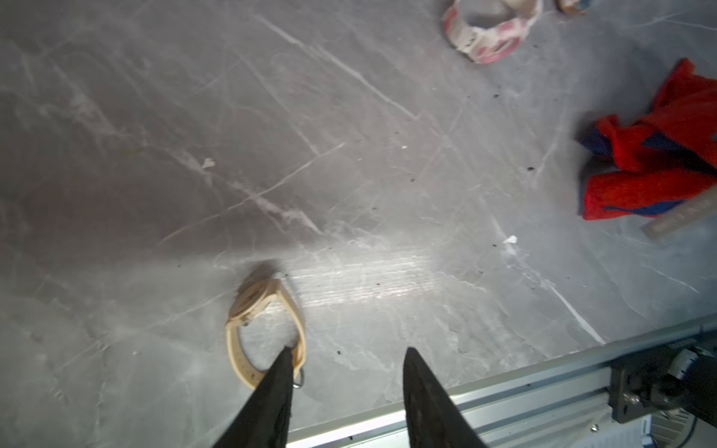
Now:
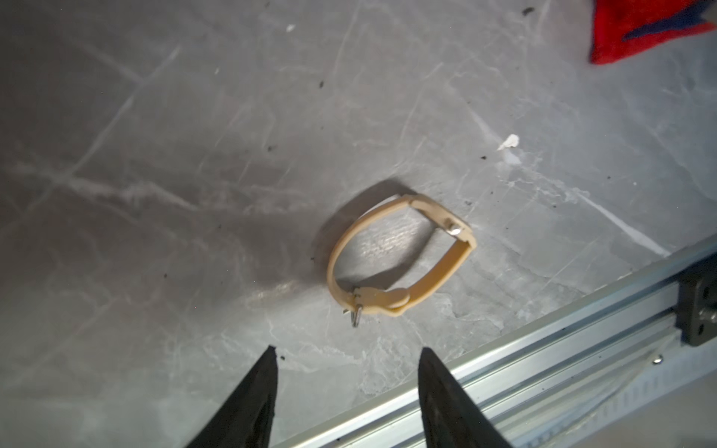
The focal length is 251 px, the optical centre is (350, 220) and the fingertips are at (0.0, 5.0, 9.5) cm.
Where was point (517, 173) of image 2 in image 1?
[512, 260]
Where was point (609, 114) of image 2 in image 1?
[570, 238]
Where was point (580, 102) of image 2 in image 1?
[555, 226]
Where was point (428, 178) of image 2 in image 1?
[459, 250]
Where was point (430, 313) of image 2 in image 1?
[442, 345]
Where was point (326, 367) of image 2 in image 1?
[365, 369]
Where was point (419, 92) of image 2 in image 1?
[464, 197]
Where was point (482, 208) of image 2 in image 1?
[488, 278]
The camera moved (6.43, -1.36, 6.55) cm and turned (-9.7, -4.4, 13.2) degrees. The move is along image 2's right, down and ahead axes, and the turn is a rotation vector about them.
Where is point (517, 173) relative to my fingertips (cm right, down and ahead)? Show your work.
In image 1: (512, 260)
Lens distortion: small
Without the rotation = (512, 260) rotated by (9.7, 4.4, -13.2) degrees = (541, 176)
Disparity in x = 541 − 517 = 24 px
Pixels from centre = 541 − 350 = 191 px
Depth = (focal length × move right − pixels from centre × move ahead) ÷ disparity = (251 × 6.43 − 191 × 6.55) ÷ 24 = (1613.93 − 1251.05) ÷ 24 = 362.88 ÷ 24 = 15.1 cm
Right of the camera ≈ 10.0 cm
Down from the camera ≈ -2.6 cm
From the fingertips = (right, down, depth) − fingertips = (10.0, -2.6, 15.1) − (0.0, 5.0, 9.5) = (10.0, -7.6, 5.6) cm
Between the fingers? no
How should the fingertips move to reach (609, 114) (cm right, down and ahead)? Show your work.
In image 1: (570, 238)
Lens distortion: small, but non-square pixels can throw off triangulation
Depth by eye ≈ 15.2 cm
Right of the camera ≈ 15.7 cm
Down from the camera ≈ -6.0 cm
From the fingertips = (right, down, depth) − fingertips = (15.7, -6.0, 15.2) − (0.0, 5.0, 9.5) = (15.7, -11.0, 5.7) cm
Between the fingers? no
